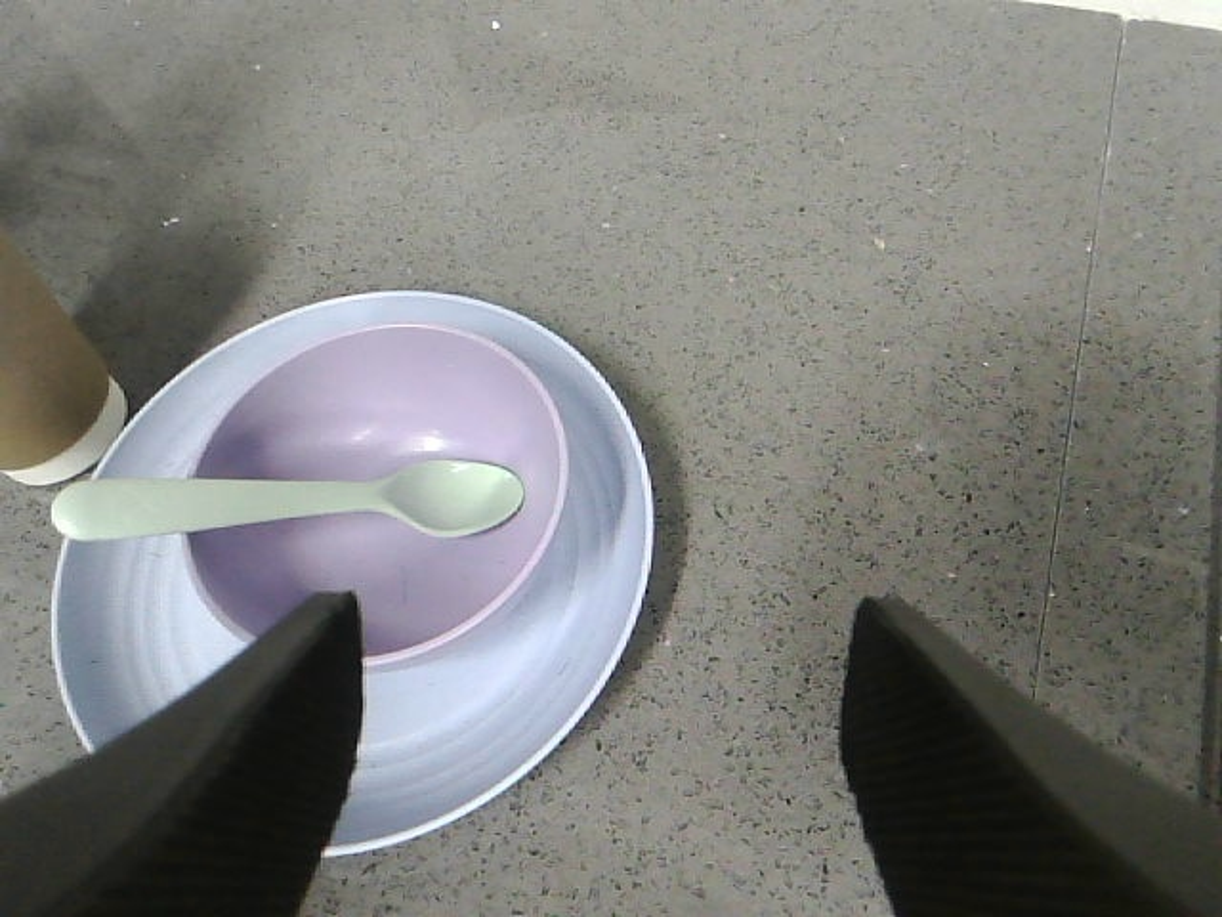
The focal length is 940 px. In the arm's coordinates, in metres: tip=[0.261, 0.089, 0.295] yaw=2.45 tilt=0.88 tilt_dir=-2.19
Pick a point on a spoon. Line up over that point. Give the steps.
Spoon: pixel (447, 497)
Where the gripper would land: (650, 844)
Offset right in the image ≈ -0.076 m
Offset up in the image ≈ 0.120 m
Image right, in the arm's axes = (cos(yaw), sin(yaw)) = (cos(2.45), sin(2.45)) = (-0.770, 0.638)
Image up, in the arm's axes = (-sin(yaw), cos(yaw)) = (-0.638, -0.770)
Move = offset right · image right + offset up · image up = -0.076 · (-0.770, 0.638) + 0.120 · (-0.638, -0.770) = (-0.018, -0.141) m
Goal = tip + move = (0.261, 0.089) + (-0.018, -0.141) = (0.243, -0.052) m
Length of the move = √((-0.018)² + (-0.141)²) = 0.142 m
Lined up before the move (within 0.02 m)? 0.142 ≥ 0.02, so no
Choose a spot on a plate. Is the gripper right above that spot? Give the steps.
Plate: pixel (461, 721)
Where the gripper would land: (650, 844)
Offset right in the image ≈ -0.066 m
Offset up in the image ≈ 0.039 m
Image right, in the arm's axes = (cos(yaw), sin(yaw)) = (cos(2.45), sin(2.45)) = (-0.770, 0.638)
Image up, in the arm's axes = (-sin(yaw), cos(yaw)) = (-0.638, -0.770)
Move = offset right · image right + offset up · image up = -0.066 · (-0.770, 0.638) + 0.039 · (-0.638, -0.770) = (0.026, -0.072) m
Goal = tip + move = (0.261, 0.089) + (0.026, -0.072) = (0.287, 0.017) m
Length of the move = √(0.026² + (-0.072)²) = 0.077 m
Lined up (within 0.02 m)? 0.077 ≥ 0.02, so no
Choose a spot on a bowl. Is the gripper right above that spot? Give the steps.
Bowl: pixel (379, 400)
Where the gripper would land: (650, 844)
Offset right in the image ≈ -0.109 m
Offset up in the image ≈ 0.166 m
Image right, in the arm's axes = (cos(yaw), sin(yaw)) = (cos(2.45), sin(2.45)) = (-0.770, 0.638)
Image up, in the arm's axes = (-sin(yaw), cos(yaw)) = (-0.638, -0.770)
Move = offset right · image right + offset up · image up = -0.109 · (-0.770, 0.638) + 0.166 · (-0.638, -0.770) = (-0.022, -0.197) m
Goal = tip + move = (0.261, 0.089) + (-0.022, -0.197) = (0.239, -0.108) m
Length of the move = √((-0.022)² + (-0.197)²) = 0.198 m
Lined up (within 0.02 m)? 0.198 ≥ 0.02, so no
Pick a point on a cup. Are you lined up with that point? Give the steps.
Cup: pixel (62, 400)
Where the gripper would land: (650, 844)
Offset right in the image ≈ -0.241 m
Offset up in the image ≈ 0.168 m
Image right, in the arm's axes = (cos(yaw), sin(yaw)) = (cos(2.45), sin(2.45)) = (-0.770, 0.638)
Image up, in the arm's axes = (-sin(yaw), cos(yaw)) = (-0.638, -0.770)
Move = offset right · image right + offset up · image up = -0.241 · (-0.770, 0.638) + 0.168 · (-0.638, -0.770) = (0.078, -0.283) m
Goal = tip + move = (0.261, 0.089) + (0.078, -0.283) = (0.339, -0.194) m
Length of the move = √(0.078² + (-0.283)²) = 0.294 m
Lined up (within 0.02 m)? 0.294 ≥ 0.02, so no
